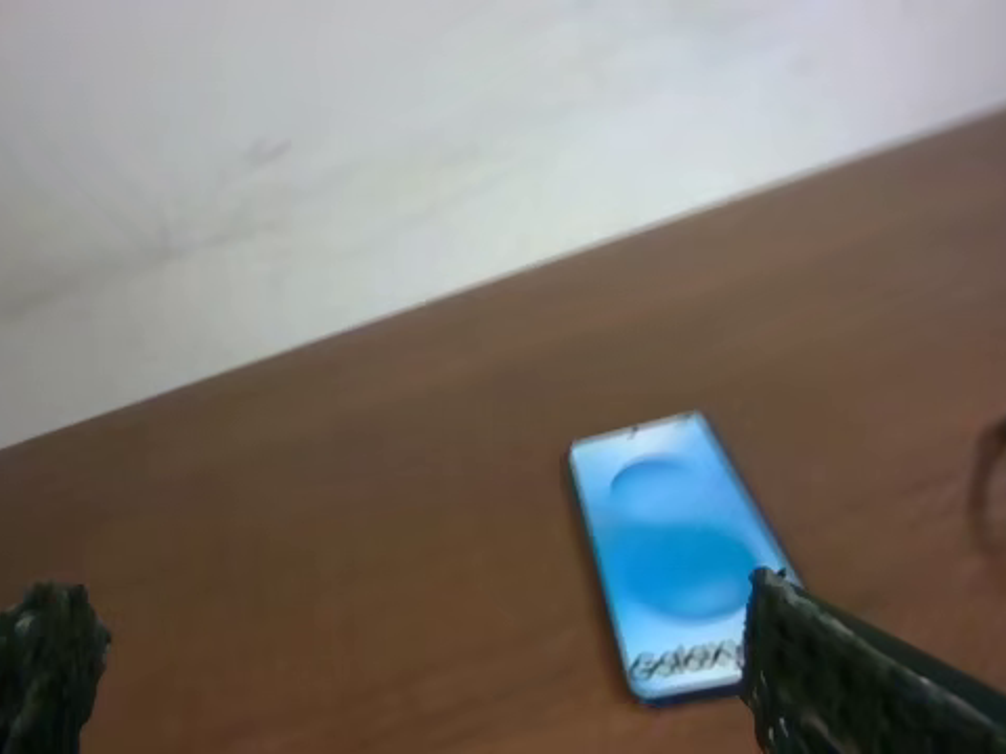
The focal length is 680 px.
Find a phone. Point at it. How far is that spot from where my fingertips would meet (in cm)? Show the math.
Where the fingertips would meet: pixel (419, 618), depth ≈ 9.5 cm
Phone: pixel (680, 533), depth ≈ 30.8 cm
Ahead = object depth − fingertip depth = 30.8 − 9.5 = 21.3 cm
Right of the fingertips ≈ 11.6 cm
Down from the fingertips ≈ 3.7 cm
Distance = √(ahead² + right² + down²) = √(21.3² + 11.6² + 3.7²) = 24.5 cm
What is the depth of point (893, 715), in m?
0.067
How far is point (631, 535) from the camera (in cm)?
31.5
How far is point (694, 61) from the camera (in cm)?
55.8
